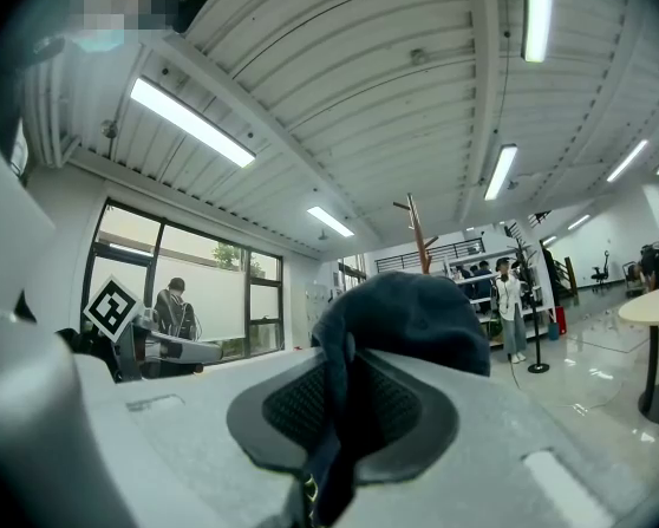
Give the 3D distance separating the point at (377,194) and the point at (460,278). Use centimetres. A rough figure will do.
217 centimetres
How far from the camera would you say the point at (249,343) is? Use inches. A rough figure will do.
122 inches
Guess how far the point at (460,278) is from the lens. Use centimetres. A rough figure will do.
280 centimetres
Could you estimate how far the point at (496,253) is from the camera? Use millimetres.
2714 millimetres
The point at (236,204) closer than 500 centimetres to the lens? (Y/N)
Y
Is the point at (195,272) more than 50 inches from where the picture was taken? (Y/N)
Y
